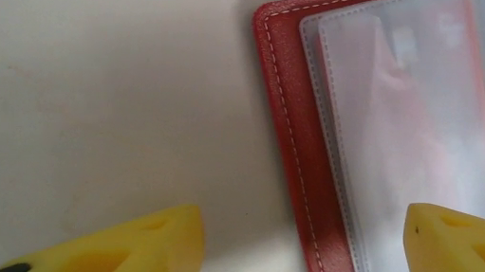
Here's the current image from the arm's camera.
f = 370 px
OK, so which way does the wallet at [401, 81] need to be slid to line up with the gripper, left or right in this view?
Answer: Left
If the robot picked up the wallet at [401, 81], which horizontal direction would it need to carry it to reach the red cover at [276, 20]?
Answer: Left
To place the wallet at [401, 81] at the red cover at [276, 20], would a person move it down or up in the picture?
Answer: Up
